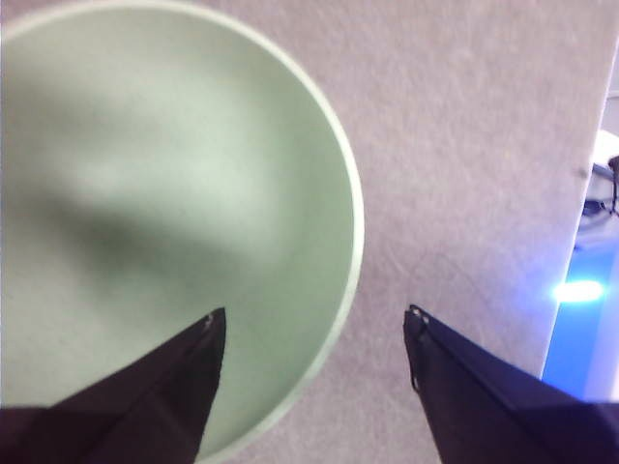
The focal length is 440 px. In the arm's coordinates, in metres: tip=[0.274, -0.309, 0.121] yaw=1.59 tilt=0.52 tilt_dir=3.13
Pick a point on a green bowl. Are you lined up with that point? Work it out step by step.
Green bowl: at (181, 179)
Going straight down, the gripper lands at: (316, 319)
Error right in the picture ~ -0.067 m
Error up in the picture ~ 0.068 m
Picture right, in the arm's axes = (cos(yaw), sin(yaw)) = (cos(1.59), sin(1.59)) = (-0.019, 1.000)
Picture up, in the arm's axes = (-sin(yaw), cos(yaw)) = (-1.000, -0.019)
Move = error right * picture right + error up * picture up = -0.067 * (-0.019, 1.000) + 0.068 * (-1.000, -0.019) = (-0.067, -0.068) m
New position = tip + move = (0.274, -0.309) + (-0.067, -0.068) = (0.207, -0.377) m
Distance to move = sqrt((-0.067)**2 + (-0.068)**2) = 0.095 m
Lined up (within 0.02 m)? 0.095 >= 0.02, so no
